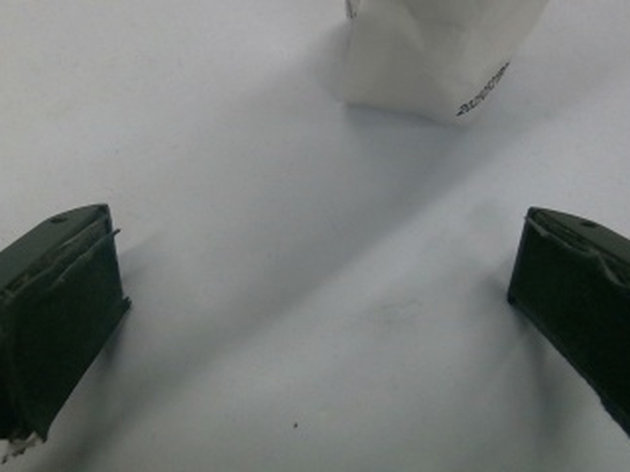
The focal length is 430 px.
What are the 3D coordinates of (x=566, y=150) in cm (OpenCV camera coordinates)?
(6.9, -2.4, 12.3)

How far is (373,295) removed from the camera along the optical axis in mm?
102

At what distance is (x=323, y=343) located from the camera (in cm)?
9.6

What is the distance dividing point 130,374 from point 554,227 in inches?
3.52

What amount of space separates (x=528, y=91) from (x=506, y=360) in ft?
0.264

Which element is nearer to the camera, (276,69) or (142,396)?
(142,396)

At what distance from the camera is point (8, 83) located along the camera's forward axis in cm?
11.7

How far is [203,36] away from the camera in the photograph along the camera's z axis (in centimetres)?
13.0

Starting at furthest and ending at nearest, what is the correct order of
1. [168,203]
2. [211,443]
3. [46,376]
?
[168,203] → [211,443] → [46,376]

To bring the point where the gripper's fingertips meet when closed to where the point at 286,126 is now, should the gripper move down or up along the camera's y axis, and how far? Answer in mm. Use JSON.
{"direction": "up", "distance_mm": 32}

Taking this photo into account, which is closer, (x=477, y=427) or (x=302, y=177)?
(x=477, y=427)

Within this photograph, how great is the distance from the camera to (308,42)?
0.132 m

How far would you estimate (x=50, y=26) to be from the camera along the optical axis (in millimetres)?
127

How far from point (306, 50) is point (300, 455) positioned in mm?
111

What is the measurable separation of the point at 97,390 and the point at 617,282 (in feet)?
0.321

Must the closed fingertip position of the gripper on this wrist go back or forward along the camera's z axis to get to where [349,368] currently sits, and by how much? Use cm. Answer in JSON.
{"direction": "back", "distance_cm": 1.7}

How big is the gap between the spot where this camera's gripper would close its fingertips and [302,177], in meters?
0.018

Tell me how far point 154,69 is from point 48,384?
0.307 feet

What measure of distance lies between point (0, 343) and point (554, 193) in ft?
0.411

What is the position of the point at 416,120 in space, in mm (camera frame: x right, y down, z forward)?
(28, -33, 123)

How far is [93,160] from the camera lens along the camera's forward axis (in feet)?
0.361

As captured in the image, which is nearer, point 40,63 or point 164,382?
point 164,382

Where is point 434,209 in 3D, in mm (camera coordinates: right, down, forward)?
(30, -7, 112)

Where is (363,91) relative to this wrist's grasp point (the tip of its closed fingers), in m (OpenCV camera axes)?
(0.010, -0.040, 0.002)

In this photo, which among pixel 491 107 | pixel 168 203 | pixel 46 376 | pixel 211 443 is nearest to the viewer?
pixel 46 376

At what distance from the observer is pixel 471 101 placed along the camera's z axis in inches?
4.46

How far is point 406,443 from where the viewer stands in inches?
3.53
